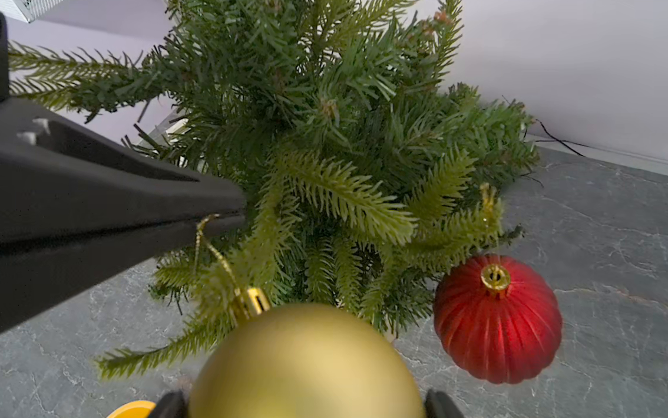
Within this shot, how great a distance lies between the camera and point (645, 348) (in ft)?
1.219

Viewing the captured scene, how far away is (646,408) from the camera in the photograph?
1.140ft

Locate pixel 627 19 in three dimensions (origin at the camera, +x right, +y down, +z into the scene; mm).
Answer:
(277, -170, 399)

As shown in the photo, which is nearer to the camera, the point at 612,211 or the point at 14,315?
the point at 14,315

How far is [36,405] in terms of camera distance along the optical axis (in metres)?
0.474

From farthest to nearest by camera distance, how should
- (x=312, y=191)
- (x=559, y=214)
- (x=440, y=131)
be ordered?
(x=559, y=214)
(x=440, y=131)
(x=312, y=191)

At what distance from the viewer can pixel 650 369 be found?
362mm

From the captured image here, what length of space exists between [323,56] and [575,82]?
385 millimetres

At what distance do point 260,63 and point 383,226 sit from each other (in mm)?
100

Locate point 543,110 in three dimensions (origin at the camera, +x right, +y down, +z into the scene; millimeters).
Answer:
(260, -117, 522)

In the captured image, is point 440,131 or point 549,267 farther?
point 549,267

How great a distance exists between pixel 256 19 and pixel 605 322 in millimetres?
396

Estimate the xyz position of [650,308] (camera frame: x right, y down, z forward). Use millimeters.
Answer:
(283, 83, 389)

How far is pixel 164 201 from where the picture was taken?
0.103m

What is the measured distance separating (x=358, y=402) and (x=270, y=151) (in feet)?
0.545

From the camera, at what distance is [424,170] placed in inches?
9.13

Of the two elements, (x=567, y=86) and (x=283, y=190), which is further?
(x=567, y=86)

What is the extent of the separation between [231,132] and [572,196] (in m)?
0.412

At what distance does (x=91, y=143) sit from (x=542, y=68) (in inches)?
19.90

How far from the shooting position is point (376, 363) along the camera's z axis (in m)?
0.083

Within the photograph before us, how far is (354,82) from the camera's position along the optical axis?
0.198 m

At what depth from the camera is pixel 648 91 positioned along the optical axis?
43.4 cm

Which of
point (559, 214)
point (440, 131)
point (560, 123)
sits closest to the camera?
point (440, 131)
